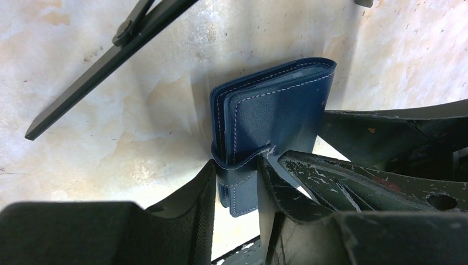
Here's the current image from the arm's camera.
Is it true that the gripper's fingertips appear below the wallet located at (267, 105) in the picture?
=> yes
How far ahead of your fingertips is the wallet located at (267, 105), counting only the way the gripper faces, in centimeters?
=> 1.0
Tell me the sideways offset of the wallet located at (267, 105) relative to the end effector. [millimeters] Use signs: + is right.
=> 15
